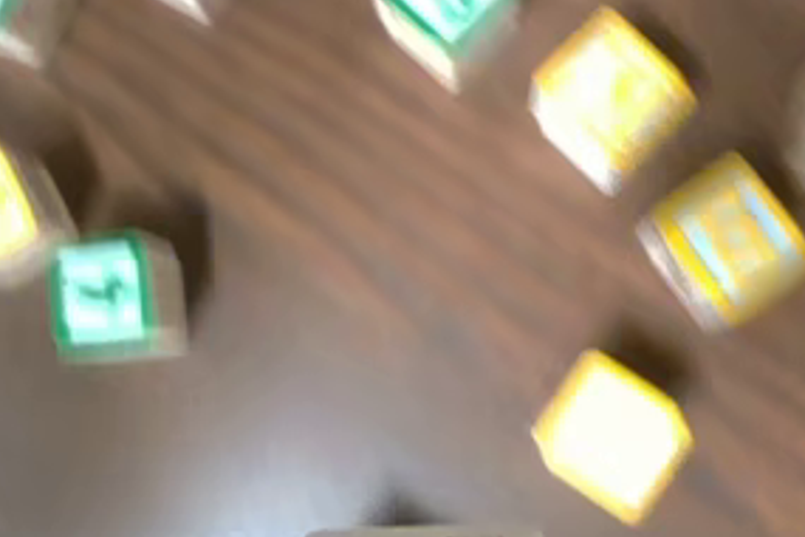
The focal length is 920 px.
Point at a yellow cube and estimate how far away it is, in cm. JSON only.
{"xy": [611, 433], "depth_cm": 24.5}
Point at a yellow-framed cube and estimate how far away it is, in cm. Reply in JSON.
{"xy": [724, 241], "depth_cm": 24.5}
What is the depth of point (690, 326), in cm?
27.4
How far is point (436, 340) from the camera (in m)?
0.282
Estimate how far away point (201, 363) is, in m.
0.290
